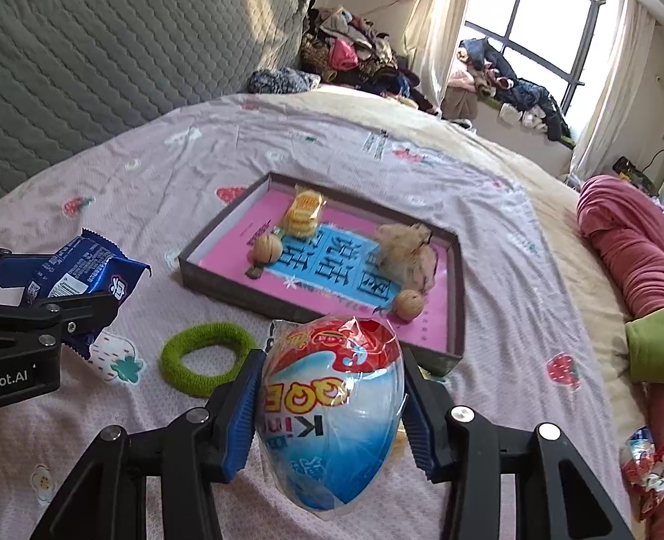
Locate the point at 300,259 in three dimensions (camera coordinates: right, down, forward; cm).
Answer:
(-3.7, -1.3, 36.2)

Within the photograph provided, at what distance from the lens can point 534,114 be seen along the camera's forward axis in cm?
202.8

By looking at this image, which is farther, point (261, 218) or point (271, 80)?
point (271, 80)

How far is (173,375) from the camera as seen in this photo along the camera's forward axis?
0.205 meters

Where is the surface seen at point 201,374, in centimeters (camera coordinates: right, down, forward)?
(-10.9, 8.7, 22.9)

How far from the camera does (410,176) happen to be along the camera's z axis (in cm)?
59.5

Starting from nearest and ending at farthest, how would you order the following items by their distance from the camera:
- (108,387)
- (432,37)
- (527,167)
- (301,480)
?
1. (301,480)
2. (108,387)
3. (527,167)
4. (432,37)

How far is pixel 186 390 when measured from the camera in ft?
0.674

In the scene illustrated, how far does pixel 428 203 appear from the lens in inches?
20.67

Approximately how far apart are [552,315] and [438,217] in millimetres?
252

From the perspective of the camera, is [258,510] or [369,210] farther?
[369,210]

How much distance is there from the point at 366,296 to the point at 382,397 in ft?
0.845

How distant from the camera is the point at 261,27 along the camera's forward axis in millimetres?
987

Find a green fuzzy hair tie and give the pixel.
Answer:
(207, 356)

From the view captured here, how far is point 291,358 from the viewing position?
9.0 centimetres

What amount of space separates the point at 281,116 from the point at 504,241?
0.620 m

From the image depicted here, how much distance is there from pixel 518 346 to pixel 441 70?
7.944 feet

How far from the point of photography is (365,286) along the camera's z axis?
351 millimetres
